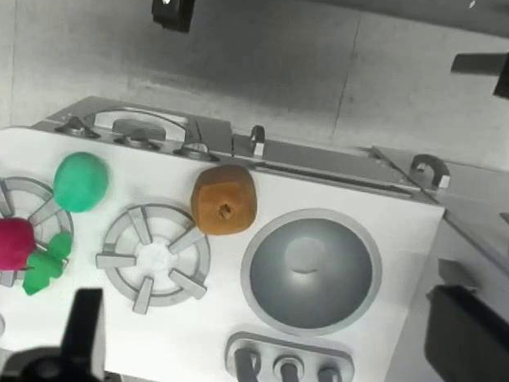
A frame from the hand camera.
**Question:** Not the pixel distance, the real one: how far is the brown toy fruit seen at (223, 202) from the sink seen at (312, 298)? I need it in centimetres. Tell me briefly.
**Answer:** 18.6 cm or so.

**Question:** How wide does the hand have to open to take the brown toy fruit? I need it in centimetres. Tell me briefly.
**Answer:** It measures about 7.6 cm.

